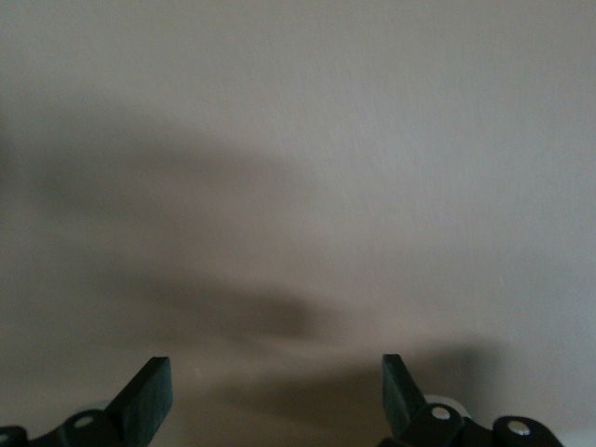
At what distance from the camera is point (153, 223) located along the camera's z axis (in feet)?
0.557

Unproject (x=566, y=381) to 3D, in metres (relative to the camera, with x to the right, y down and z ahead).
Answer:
(0.163, 0.094, 0.220)

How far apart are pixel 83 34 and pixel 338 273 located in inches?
6.15

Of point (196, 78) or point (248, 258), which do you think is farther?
point (248, 258)

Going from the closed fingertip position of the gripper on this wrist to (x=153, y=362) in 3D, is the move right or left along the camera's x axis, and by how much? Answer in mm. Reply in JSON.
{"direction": "left", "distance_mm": 48}

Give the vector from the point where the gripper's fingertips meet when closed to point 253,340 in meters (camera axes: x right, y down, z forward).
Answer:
(-0.014, -0.003, 0.025)

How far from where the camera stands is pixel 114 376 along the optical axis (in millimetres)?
185

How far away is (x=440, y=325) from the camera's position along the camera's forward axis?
20.0 centimetres

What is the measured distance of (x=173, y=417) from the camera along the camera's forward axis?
19.4cm

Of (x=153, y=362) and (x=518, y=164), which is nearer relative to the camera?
(x=153, y=362)

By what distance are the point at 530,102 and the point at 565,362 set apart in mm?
156

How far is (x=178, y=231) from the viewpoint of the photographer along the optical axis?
0.172 metres

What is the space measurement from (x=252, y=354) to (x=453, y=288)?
0.114m

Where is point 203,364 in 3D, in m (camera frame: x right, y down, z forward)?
(-0.051, 0.072, 0.189)

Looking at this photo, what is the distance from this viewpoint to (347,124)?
0.170m

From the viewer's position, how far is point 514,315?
205 mm

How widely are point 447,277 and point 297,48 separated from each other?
0.452ft

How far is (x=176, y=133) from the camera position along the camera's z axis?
0.162m

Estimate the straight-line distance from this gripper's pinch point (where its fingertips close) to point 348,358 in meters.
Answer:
0.051

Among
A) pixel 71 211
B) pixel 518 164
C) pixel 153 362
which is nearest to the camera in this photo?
pixel 153 362

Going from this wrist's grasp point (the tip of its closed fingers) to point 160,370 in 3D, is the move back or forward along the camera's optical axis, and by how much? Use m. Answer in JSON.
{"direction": "back", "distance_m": 0.025}

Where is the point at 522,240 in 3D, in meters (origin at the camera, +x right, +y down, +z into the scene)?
(0.121, 0.007, 0.195)

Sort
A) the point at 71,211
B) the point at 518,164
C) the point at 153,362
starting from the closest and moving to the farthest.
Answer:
the point at 153,362, the point at 71,211, the point at 518,164

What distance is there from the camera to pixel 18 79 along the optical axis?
0.150 metres

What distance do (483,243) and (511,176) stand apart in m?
0.037
